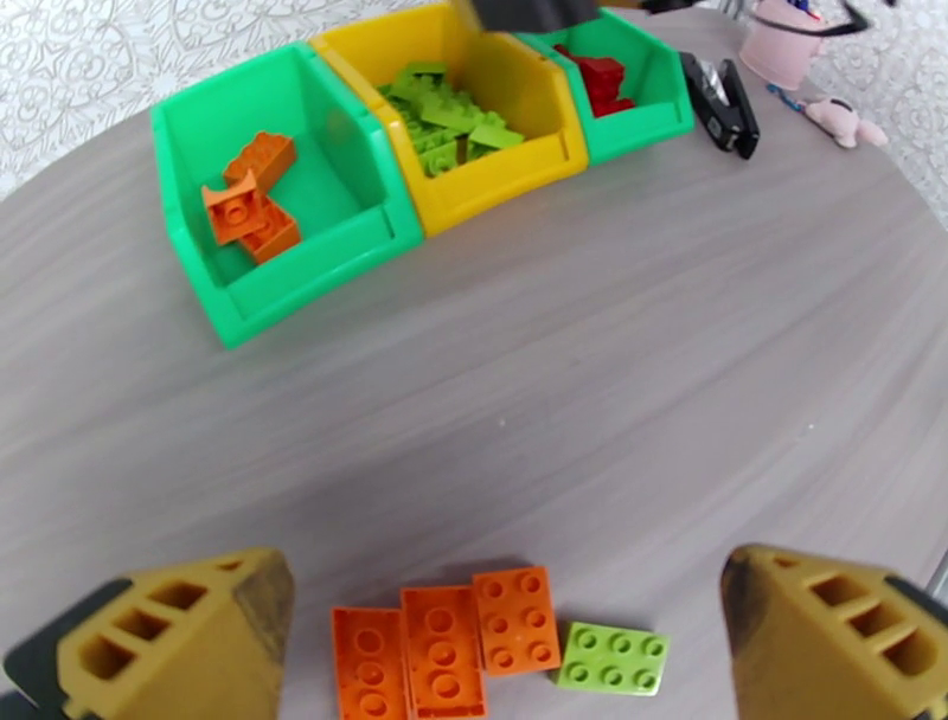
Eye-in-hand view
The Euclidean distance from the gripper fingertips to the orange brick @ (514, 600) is 11.6 cm.
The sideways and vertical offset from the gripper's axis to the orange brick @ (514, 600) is 0.6 cm right and 10.0 cm down.
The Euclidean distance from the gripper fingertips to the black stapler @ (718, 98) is 45.0 cm.
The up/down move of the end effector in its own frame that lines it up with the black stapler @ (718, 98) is 11.1 cm up.
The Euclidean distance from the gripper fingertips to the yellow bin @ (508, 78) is 31.3 cm.
